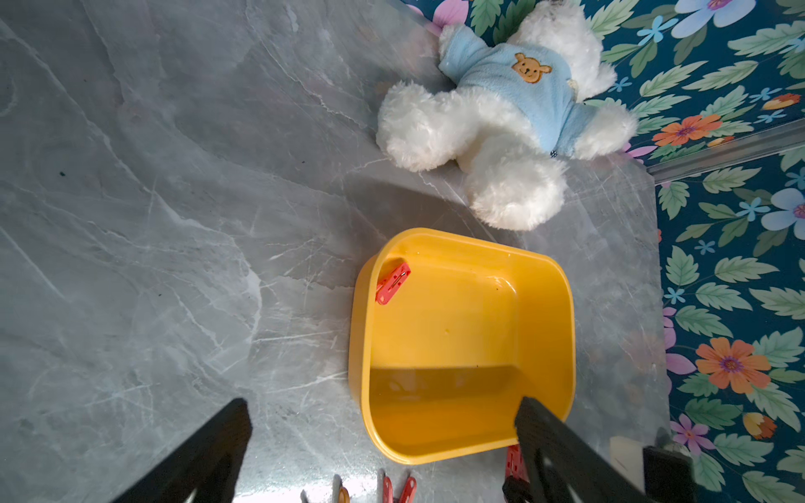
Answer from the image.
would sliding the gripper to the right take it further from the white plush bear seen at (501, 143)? Nope
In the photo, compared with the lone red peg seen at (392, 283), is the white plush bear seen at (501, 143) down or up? Up
